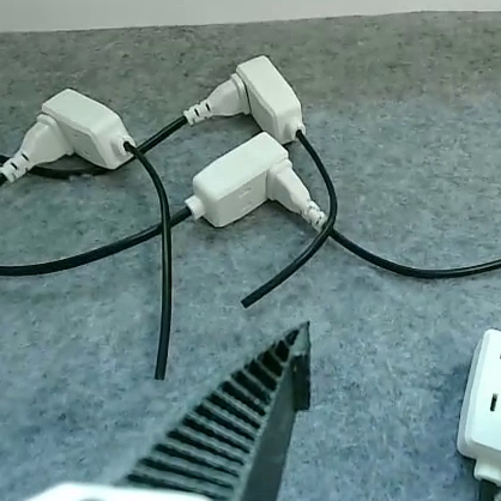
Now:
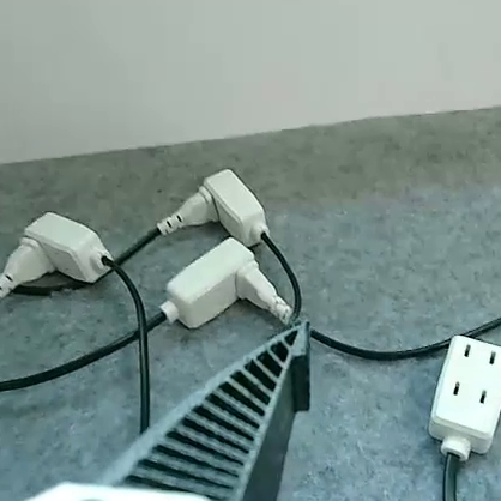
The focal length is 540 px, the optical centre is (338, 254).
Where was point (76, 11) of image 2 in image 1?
out of view
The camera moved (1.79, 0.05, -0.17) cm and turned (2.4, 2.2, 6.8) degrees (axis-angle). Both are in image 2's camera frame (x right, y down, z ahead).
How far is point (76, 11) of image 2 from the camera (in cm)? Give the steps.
In image 1: out of view, so can't triangulate
Estimated depth ≈ 34.7 cm
